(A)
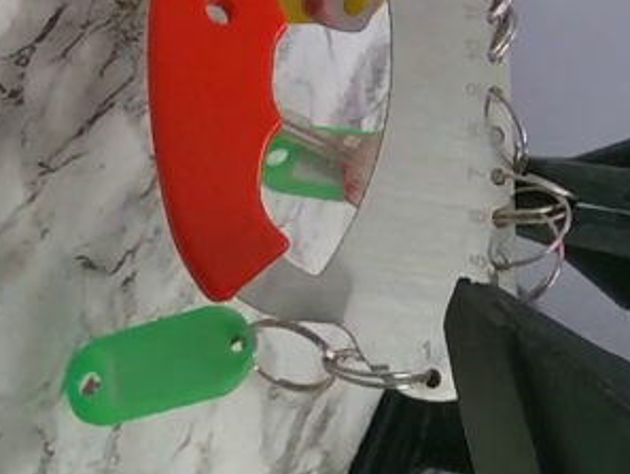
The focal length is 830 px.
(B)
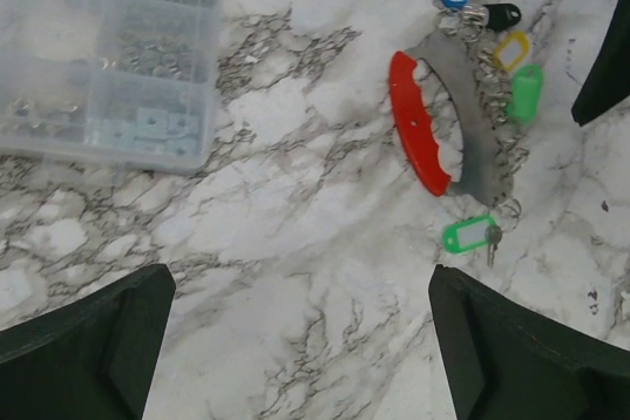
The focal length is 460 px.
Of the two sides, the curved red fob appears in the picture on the right.
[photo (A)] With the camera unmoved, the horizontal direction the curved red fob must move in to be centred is right.
